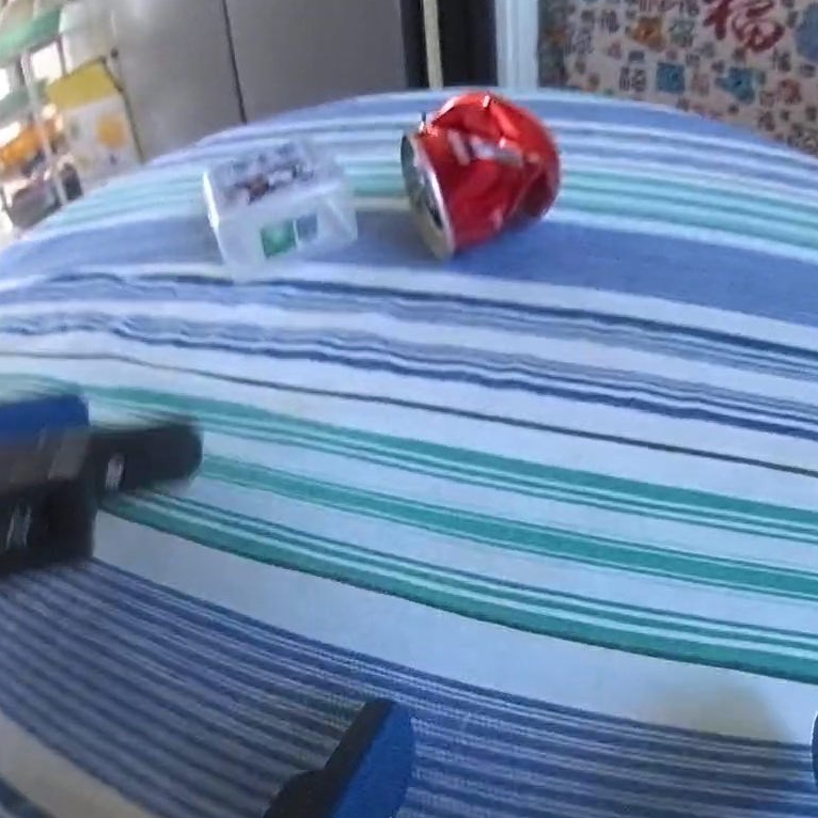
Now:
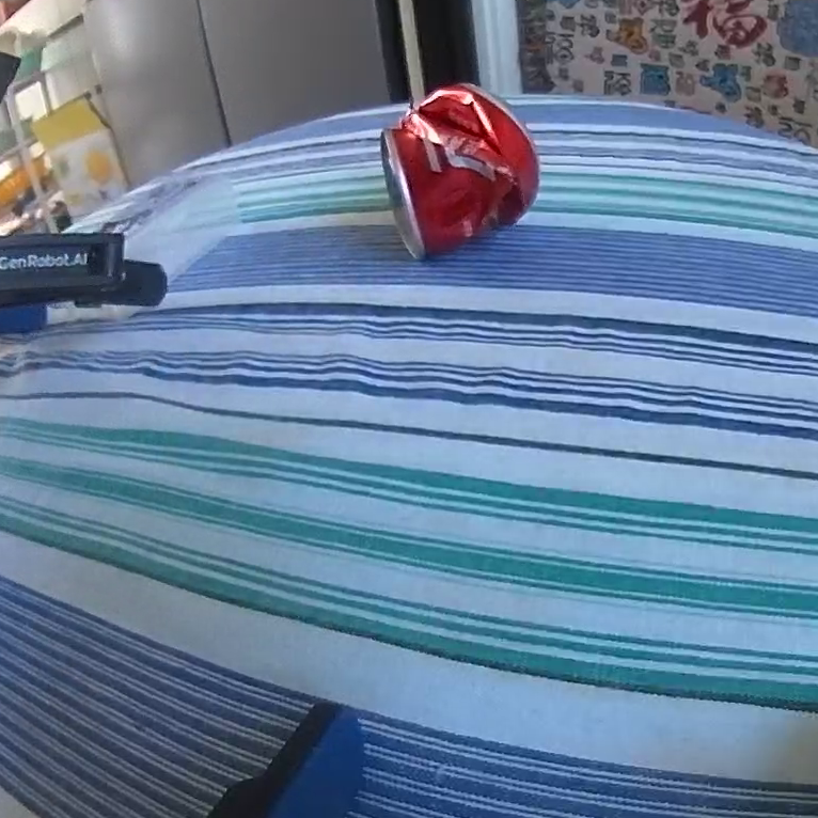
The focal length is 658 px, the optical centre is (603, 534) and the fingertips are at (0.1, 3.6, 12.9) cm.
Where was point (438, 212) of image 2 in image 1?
[465, 206]
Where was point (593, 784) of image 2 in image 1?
[601, 735]
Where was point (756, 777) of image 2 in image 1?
[749, 735]
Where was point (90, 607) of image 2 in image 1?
[124, 564]
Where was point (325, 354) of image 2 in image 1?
[354, 332]
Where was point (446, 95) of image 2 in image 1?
[469, 95]
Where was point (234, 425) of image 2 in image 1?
[267, 395]
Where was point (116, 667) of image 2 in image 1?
[149, 620]
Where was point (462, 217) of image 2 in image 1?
[488, 212]
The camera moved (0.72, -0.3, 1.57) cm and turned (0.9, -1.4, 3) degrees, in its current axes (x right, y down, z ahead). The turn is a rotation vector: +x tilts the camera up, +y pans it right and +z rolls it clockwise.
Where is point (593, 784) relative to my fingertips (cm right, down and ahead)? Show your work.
Same point in image 1: (601, 735)
Lens distortion: too large to triangulate
Estimated depth ≈ 11.8 cm
Right of the camera ≈ -0.2 cm
Down from the camera ≈ 4.7 cm
From the fingertips = (right, down, depth) - fingertips = (-0.2, 4.7, 11.8) - (0.1, 3.6, 12.9) = (-0.3, 1.1, -1.1) cm
Would closing now pinch that exact spot? yes
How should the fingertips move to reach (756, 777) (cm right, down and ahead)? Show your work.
Same point in image 1: (749, 735)
Lens distortion: too large to triangulate
Estimated depth ≈ 11.7 cm
Right of the camera ≈ 2.9 cm
Down from the camera ≈ 4.6 cm
From the fingertips = (right, down, depth) - fingertips = (2.9, 4.6, 11.7) - (0.1, 3.6, 12.9) = (2.8, 1.0, -1.2) cm
Would closing now pinch that exact spot? maybe
